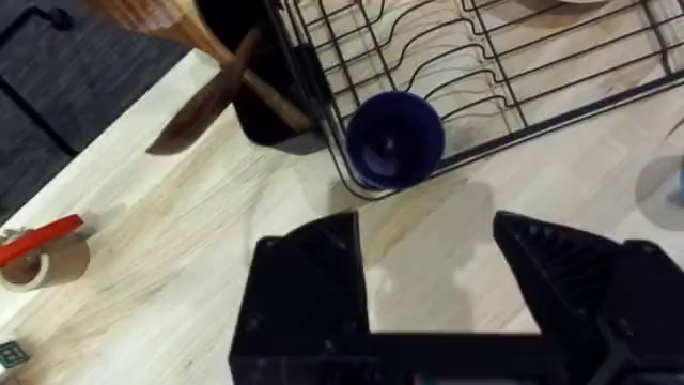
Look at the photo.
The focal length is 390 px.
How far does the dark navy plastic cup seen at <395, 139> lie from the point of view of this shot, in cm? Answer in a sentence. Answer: Seen from the camera, the dark navy plastic cup seen at <395, 139> lies at a depth of 38.2 cm.
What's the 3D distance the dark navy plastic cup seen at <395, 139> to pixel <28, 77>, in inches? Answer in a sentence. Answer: The distance from the dark navy plastic cup seen at <395, 139> to pixel <28, 77> is 60.8 in.
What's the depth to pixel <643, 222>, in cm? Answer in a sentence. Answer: Along the camera's viewing axis, pixel <643, 222> is 39.9 cm out.
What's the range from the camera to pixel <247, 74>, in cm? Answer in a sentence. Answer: In camera coordinates, pixel <247, 74> has a depth of 31.5 cm.
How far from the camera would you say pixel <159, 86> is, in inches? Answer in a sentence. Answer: Pixel <159, 86> appears at a camera distance of 17.4 in.
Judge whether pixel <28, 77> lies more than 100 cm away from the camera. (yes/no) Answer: yes
